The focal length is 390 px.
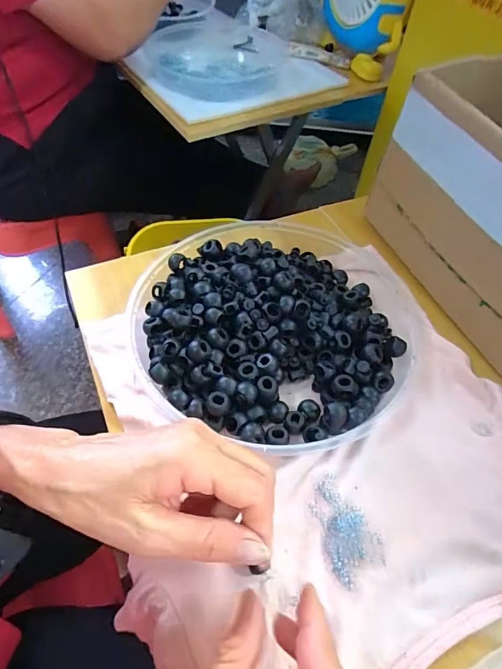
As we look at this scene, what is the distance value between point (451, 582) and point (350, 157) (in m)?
1.485

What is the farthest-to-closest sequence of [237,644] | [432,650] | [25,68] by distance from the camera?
[25,68] → [432,650] → [237,644]

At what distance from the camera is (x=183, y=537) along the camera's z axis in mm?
184

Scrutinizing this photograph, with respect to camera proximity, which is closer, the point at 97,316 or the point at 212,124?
the point at 97,316

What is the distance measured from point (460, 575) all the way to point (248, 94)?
68.0 cm

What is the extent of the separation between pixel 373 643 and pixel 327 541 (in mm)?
57

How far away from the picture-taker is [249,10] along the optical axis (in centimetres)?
75.7

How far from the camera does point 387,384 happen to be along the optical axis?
306 mm

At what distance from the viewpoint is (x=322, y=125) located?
148.7 centimetres

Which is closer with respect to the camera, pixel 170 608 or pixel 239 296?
pixel 170 608

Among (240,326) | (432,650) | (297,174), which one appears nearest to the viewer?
(432,650)

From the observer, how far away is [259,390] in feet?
0.955

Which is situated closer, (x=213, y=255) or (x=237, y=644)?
(x=237, y=644)

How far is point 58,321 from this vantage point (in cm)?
99.8

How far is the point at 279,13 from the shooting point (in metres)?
0.747

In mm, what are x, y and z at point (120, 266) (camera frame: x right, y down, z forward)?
(-133, -69, 395)

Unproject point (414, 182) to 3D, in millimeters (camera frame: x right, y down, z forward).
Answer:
(164, -153, 397)

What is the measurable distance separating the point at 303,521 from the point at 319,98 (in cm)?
66.3

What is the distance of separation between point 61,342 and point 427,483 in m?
0.909

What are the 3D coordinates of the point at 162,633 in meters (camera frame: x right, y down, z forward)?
(-0.051, 0.173, 0.220)

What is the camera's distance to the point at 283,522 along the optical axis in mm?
258

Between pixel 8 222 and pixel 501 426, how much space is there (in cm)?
81.8

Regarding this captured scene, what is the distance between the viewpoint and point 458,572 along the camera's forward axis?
24.5 cm
